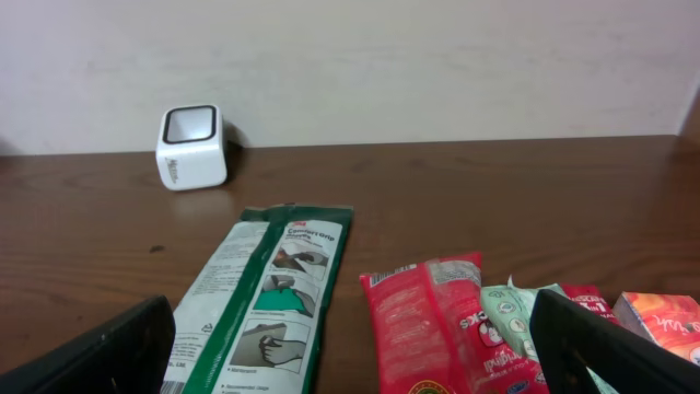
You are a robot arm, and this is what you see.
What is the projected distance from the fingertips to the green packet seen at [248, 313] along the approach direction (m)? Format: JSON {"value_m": 0.145}
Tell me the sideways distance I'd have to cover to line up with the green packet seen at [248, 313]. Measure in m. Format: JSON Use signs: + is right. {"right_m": -0.079}
